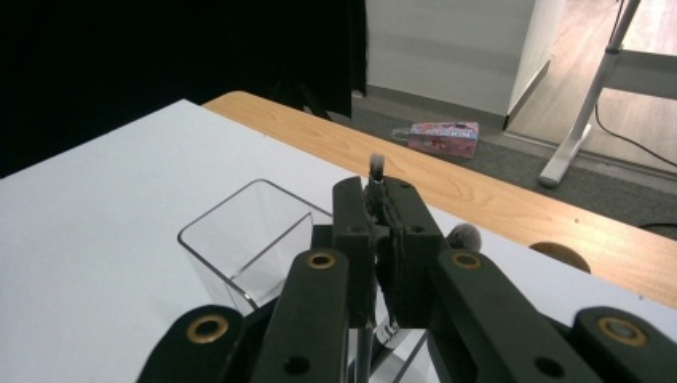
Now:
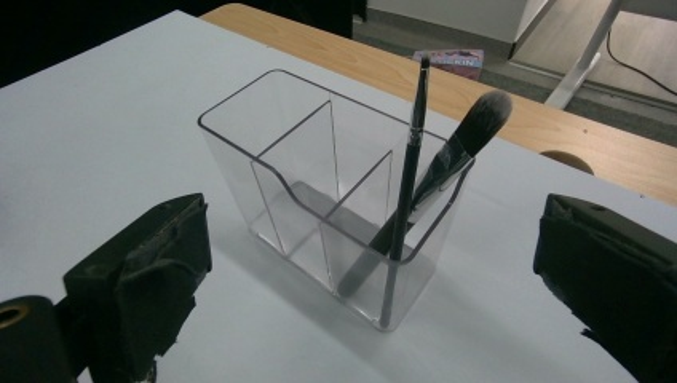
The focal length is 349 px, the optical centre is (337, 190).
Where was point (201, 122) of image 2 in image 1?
[181, 238]
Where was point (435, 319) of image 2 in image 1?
out of view
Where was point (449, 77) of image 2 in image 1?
[440, 164]
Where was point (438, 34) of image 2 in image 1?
[434, 107]
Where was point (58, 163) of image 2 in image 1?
[47, 256]
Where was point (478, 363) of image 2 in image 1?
out of view
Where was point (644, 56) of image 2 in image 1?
[633, 127]
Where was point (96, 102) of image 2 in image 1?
[95, 192]
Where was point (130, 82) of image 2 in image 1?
[130, 170]
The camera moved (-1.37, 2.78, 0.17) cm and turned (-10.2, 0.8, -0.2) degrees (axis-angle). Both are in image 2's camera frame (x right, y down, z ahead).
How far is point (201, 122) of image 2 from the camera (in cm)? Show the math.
In image 1: (181, 238)
Lens distortion: small
Corrected for the turn = (181, 238) rotated by (10.2, -0.8, 0.2) degrees = (176, 175)
Parallax in y = 175 - 122 = 53 px
Pixels from centre = 175 - 190 = -15 px
Depth = (focal length · move down - pixels from centre · move ahead) / parallax = (349 · 2.78 - (-15) · 0.17) / 53 = (970.22 - (-2.55)) / 53 = 972.77 / 53 = 18.4 cm
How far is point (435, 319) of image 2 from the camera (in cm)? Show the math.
In image 1: out of view, so can't triangulate
Depth by eye ≈ 20.6 cm
